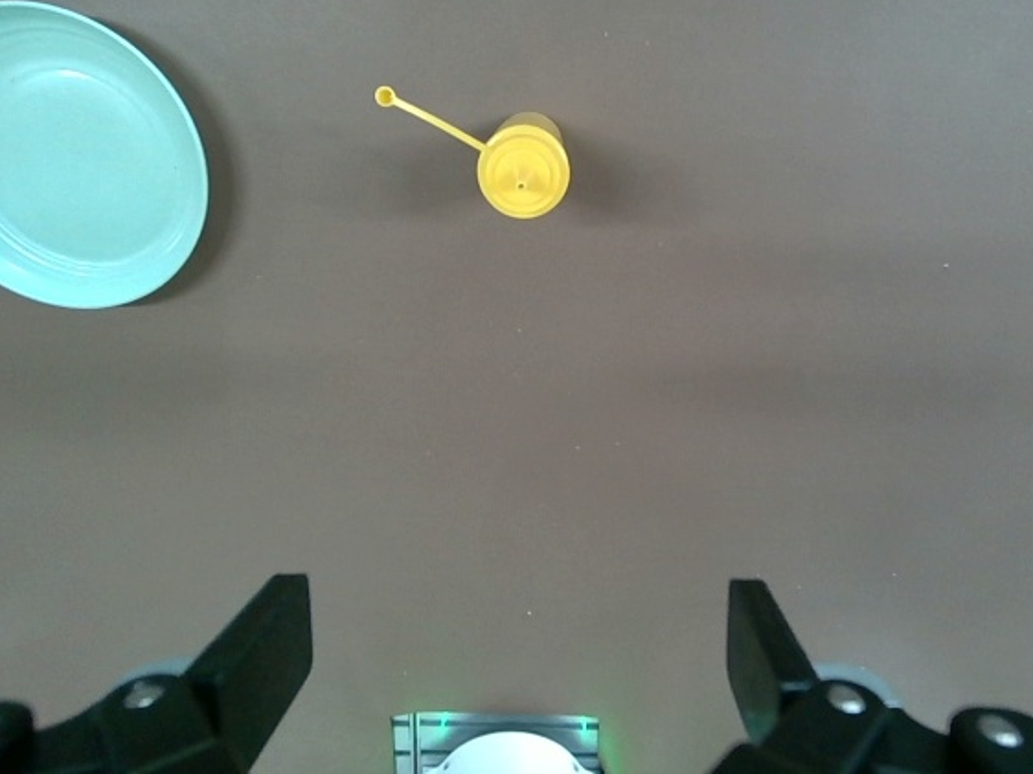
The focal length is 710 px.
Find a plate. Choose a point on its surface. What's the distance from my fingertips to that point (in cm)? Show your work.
Where the fingertips would meet: pixel (525, 595), depth ≈ 16.4 cm
Plate: pixel (92, 153), depth ≈ 48.5 cm
Ahead = object depth - fingertip depth = 48.5 - 16.4 = 32.1 cm
Right of the fingertips ≈ -32.0 cm
Down from the fingertips ≈ -18.6 cm
Total distance = √(ahead² + right² + down²) = √(32.1² + (-32.0)² + (-18.6)²) = 49.0 cm
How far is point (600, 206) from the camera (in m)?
0.516
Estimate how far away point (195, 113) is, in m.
0.485
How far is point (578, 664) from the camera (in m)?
0.649
